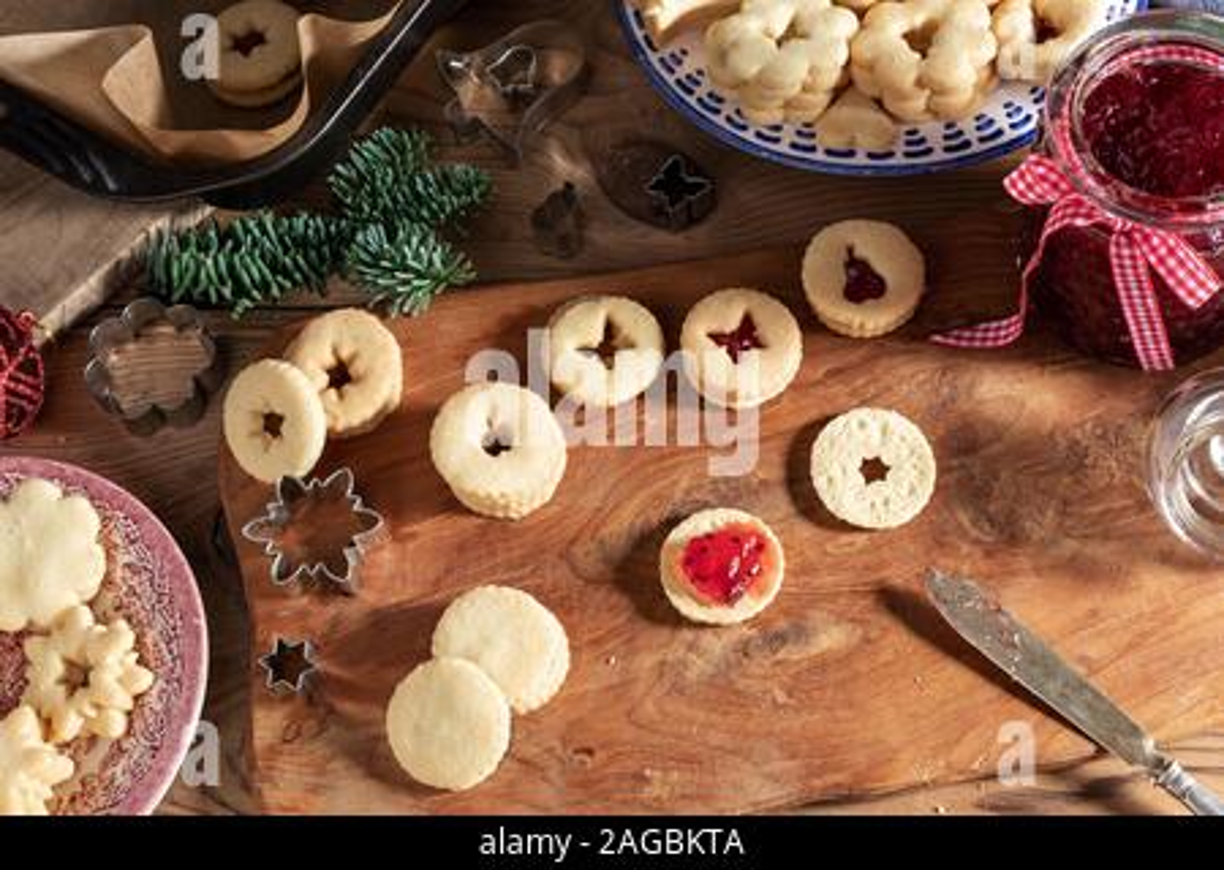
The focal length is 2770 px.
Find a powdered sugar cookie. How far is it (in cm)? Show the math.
Location: (507, 642)
Edges: (447, 607), (564, 681)
Apparent size = √((564 - 447)² + (681 - 607)²) = 138 px
Actual size ≈ 5.2 cm
Distance = focal length · actual size / apparent size = 2770 · 5.2 / 138 = 104.4 cm
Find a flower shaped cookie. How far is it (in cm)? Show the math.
Location: (85, 675)
Edges: (82, 607), (85, 732)
Apparent size = √((85 - 82)² + (732 - 607)²) = 125 px
Actual size ≈ 4.8 cm
Distance = focal length · actual size / apparent size = 2770 · 4.8 / 125 = 106.4 cm
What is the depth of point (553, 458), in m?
1.07
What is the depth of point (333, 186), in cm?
112.6
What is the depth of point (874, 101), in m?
1.07
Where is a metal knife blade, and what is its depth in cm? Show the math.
Location: (1040, 670)
Edges: (928, 577), (1162, 770)
Apparent size = √((1162 - 928)² + (770 - 577)²) = 303 px
Actual size ≈ 11.4 cm
Distance = focal length · actual size / apparent size = 2770 · 11.4 / 303 = 104.2 cm
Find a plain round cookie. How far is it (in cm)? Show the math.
Location: (450, 724)
Edges: (433, 659), (461, 789)
Apparent size = √((461 - 433)² + (789 - 659)²) = 133 px
Actual size ≈ 5.0 cm
Distance = focal length · actual size / apparent size = 2770 · 5.0 / 133 = 104.1 cm
